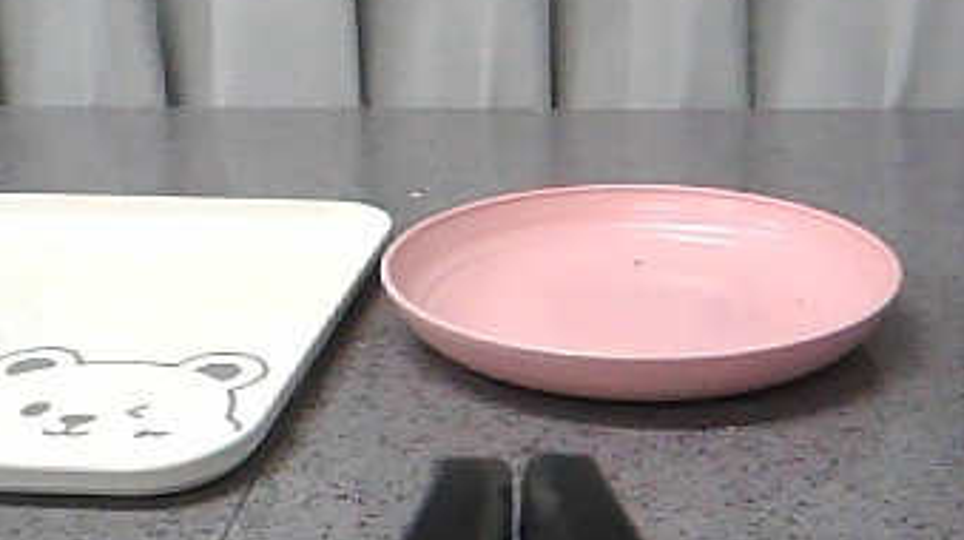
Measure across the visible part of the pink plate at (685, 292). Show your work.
True span: about 18.9 cm
Opposite edges: (391, 292), (894, 292)
Apparent span = 894 - 391 = 503 px
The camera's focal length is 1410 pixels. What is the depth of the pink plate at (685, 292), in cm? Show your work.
Depth = focal length * true span / apparent span = 1410 * 18.9 / 503 = 53.0 cm
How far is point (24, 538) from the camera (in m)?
0.408
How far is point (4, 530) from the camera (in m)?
0.413
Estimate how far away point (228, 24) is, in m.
0.933
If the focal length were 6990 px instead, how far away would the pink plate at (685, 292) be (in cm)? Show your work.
Depth = focal length * true span / apparent span = 6990 * 18.9 / 503 = 262.6 cm
